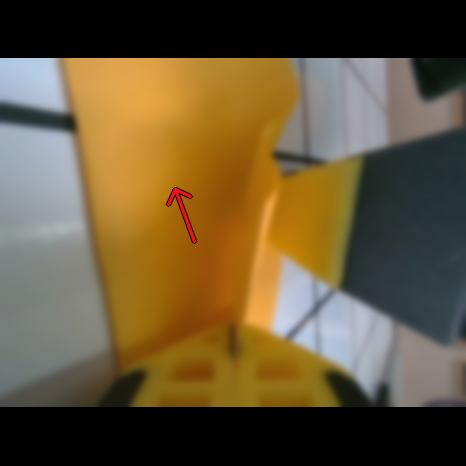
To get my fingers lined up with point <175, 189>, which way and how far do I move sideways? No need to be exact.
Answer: left: 2 cm
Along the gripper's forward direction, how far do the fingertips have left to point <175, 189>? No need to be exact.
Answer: about 2 cm
